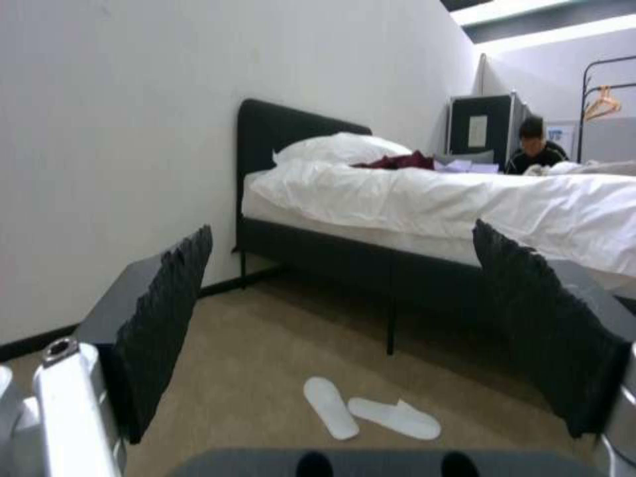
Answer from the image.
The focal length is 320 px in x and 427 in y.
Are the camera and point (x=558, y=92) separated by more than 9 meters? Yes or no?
No

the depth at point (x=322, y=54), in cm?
About 223.9 centimeters

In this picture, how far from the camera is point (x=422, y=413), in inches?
About 38.4 inches

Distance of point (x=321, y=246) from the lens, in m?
About 1.438 meters

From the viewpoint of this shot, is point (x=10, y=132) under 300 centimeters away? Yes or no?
Yes

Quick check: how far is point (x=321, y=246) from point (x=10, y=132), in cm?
About 114.4 centimeters

